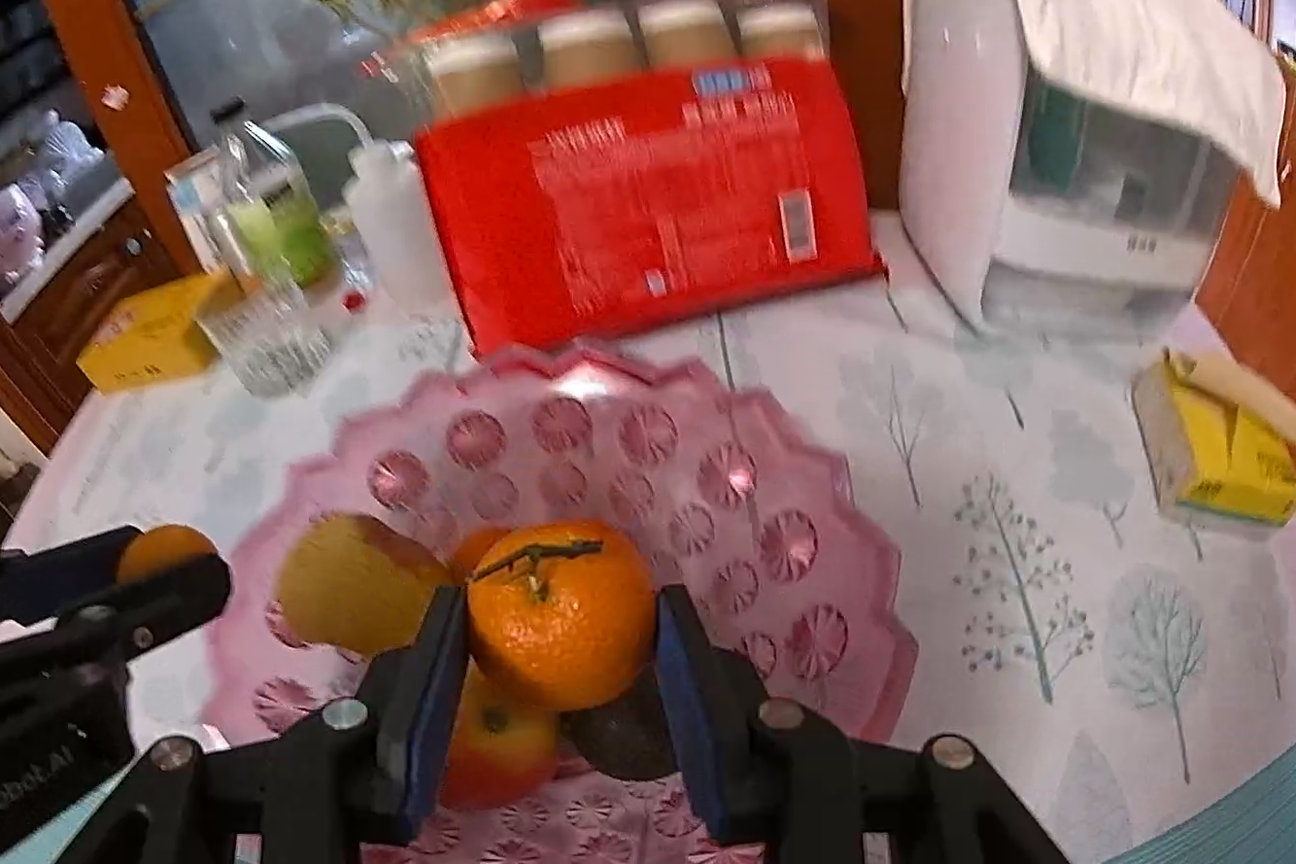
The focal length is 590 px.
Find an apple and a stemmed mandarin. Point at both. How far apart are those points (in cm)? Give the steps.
Apple: at (500, 739), depth ≈ 18.9 cm
Stemmed mandarin: at (558, 613), depth ≈ 10.4 cm
Difference in the image plane ≈ 7.5 cm
Depth difference = 18.9 - 10.4 = 8.5 cm
Total distance = √(difference in the image plane² + depth difference²) = √(7.5² + 8.5²) = 11.3 cm
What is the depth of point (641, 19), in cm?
29.2
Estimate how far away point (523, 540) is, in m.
0.12
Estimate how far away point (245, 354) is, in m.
0.39
